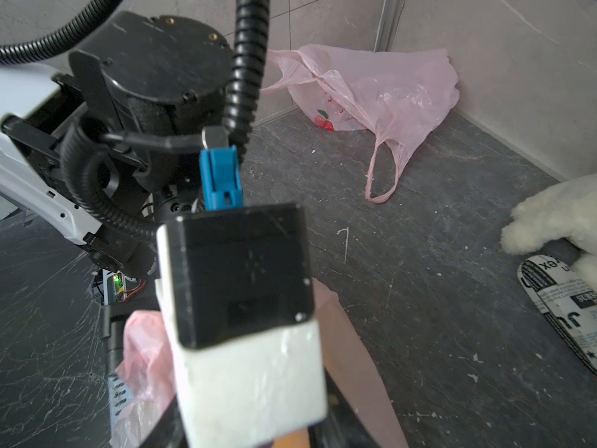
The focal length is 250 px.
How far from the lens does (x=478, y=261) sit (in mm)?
446

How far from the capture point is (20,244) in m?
0.459

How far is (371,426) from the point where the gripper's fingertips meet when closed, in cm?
12.1

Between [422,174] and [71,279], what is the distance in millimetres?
713

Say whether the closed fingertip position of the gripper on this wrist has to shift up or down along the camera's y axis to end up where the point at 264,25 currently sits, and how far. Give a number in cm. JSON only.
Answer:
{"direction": "up", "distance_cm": 10.5}

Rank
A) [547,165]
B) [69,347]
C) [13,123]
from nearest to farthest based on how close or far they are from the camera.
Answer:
[13,123]
[69,347]
[547,165]

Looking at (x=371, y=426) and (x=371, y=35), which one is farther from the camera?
(x=371, y=35)

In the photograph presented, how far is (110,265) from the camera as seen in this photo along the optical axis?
34.9cm

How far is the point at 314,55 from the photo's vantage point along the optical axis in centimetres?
53.2

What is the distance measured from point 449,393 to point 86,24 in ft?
1.590

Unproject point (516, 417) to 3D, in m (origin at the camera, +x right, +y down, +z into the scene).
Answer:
(0.256, 0.216, 0.345)

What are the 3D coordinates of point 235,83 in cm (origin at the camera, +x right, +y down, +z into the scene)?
(-1.9, -3.8, 7.1)

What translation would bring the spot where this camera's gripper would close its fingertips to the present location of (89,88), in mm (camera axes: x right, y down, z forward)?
(-82, -109, 7)

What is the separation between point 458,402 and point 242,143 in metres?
0.420

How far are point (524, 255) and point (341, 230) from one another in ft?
0.907

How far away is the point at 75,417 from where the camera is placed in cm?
32.0

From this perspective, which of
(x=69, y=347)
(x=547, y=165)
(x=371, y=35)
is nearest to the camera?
(x=69, y=347)

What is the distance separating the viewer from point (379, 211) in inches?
19.57

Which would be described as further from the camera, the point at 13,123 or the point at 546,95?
the point at 546,95

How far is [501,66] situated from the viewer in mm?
561

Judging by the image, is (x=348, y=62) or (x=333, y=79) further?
(x=348, y=62)

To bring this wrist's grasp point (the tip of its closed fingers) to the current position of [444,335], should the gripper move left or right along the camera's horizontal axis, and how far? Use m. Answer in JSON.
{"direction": "right", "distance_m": 0.215}

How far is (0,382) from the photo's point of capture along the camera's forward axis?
335 mm

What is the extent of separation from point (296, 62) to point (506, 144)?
451 mm

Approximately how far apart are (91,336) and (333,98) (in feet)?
2.063

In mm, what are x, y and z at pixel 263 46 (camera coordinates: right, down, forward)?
(-11, -49, 73)

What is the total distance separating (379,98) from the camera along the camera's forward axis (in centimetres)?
55.5
